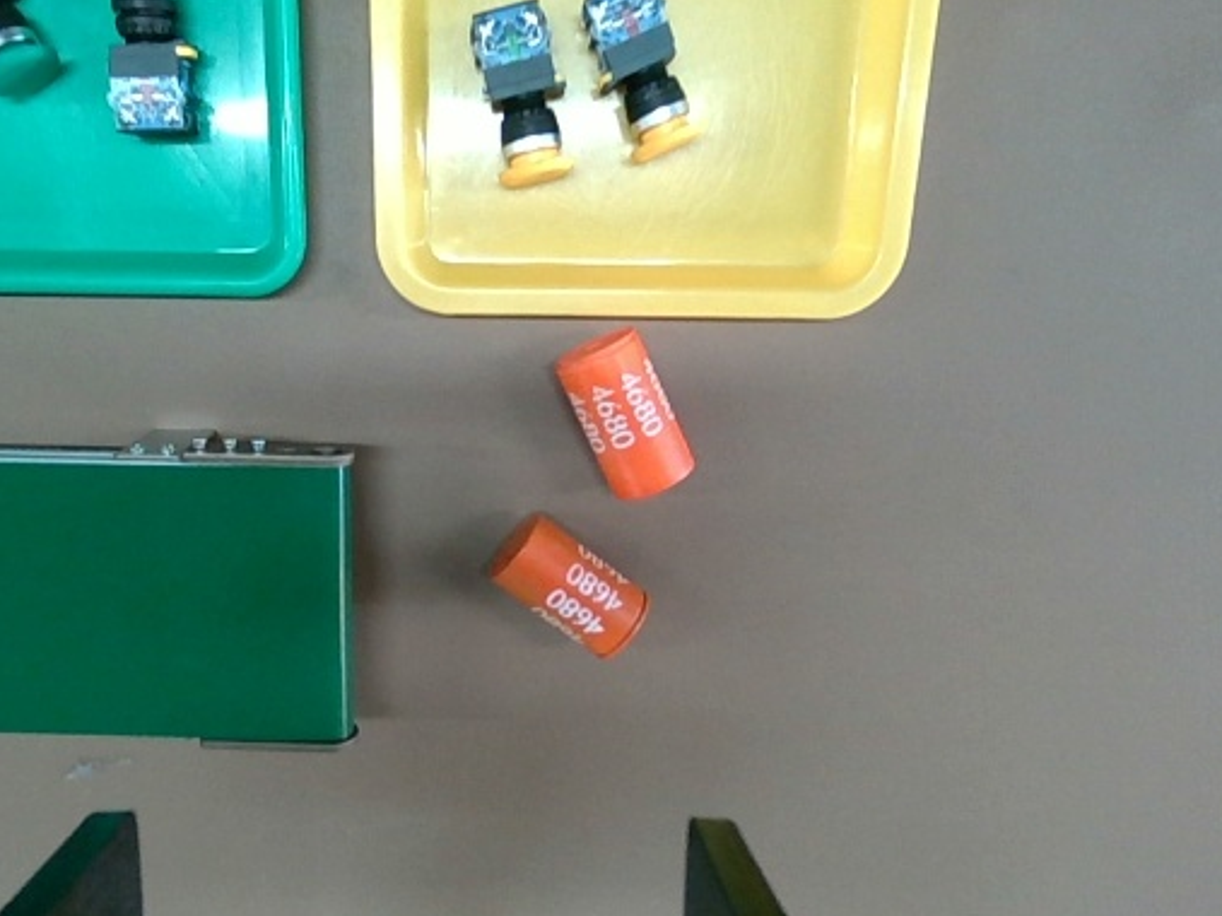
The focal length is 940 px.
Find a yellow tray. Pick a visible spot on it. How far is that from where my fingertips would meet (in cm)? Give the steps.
Where the fingertips would meet: pixel (422, 842), depth ~ 16.4 cm
Yellow tray: pixel (806, 18), depth ~ 45.7 cm
Ahead = object depth - fingertip depth = 45.7 - 16.4 = 29.3 cm
Right of the fingertips ~ 17.0 cm
Down from the fingertips ~ -30.0 cm
Distance = sqrt(ahead**2 + right**2 + down**2) = sqrt(29.3**2 + 17.0**2 + (-30.0)**2) = 45.2 cm
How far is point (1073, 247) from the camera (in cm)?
48.7
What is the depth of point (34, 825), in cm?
59.1
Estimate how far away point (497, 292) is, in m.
0.475
